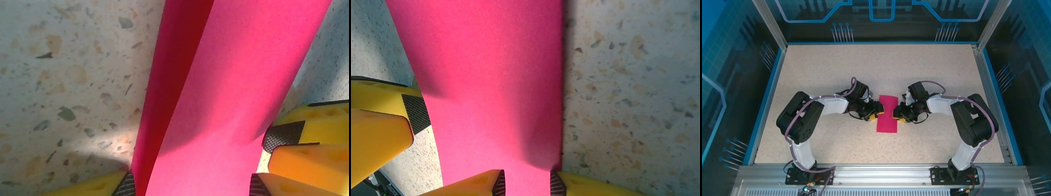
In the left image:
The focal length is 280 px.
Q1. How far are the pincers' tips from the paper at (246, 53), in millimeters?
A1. ~50 millimeters.

